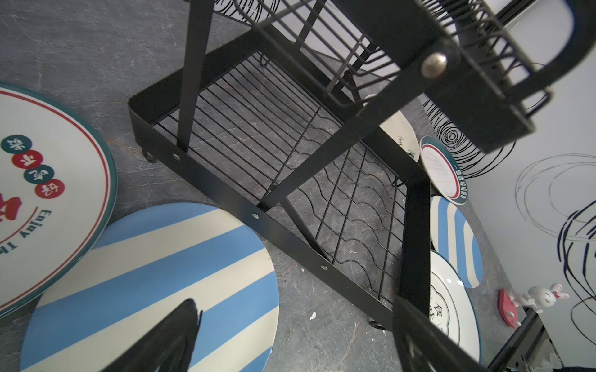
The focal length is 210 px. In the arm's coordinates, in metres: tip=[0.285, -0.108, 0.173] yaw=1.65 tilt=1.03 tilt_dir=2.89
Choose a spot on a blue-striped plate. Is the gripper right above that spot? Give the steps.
Blue-striped plate: pixel (154, 273)
Where the gripper would land: (221, 308)
Error right in the image ≈ -0.069 m
Error up in the image ≈ 0.030 m
Image right, in the arm's axes = (cos(yaw), sin(yaw)) = (cos(1.65), sin(1.65)) = (-0.079, 0.997)
Image up, in the arm's axes = (-sin(yaw), cos(yaw)) = (-0.997, -0.079)
Move = error right × image right + error up × image up = -0.069 × (-0.079, 0.997) + 0.030 × (-0.997, -0.079) = (-0.024, -0.071) m
Target = tip + move = (0.285, -0.108) + (-0.024, -0.071) = (0.261, -0.179) m
Length of the move = √((-0.024)² + (-0.071)²) = 0.075 m
Lined up (within 0.02 m)? 0.075 ≥ 0.02, so no
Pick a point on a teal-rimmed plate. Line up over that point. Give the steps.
Teal-rimmed plate: pixel (48, 177)
Where the gripper would land: (221, 308)
Error right in the image ≈ -0.172 m
Error up in the image ≈ 0.103 m
Image right, in the arm's axes = (cos(yaw), sin(yaw)) = (cos(1.65), sin(1.65)) = (-0.079, 0.997)
Image up, in the arm's axes = (-sin(yaw), cos(yaw)) = (-0.997, -0.079)
Move = error right × image right + error up × image up = -0.172 × (-0.079, 0.997) + 0.103 × (-0.997, -0.079) = (-0.089, -0.180) m
Target = tip + move = (0.285, -0.108) + (-0.089, -0.180) = (0.196, -0.288) m
Length of the move = √((-0.089)² + (-0.180)²) = 0.201 m
Lined up to begin with (within 0.02 m)? 0.201 ≥ 0.02, so no
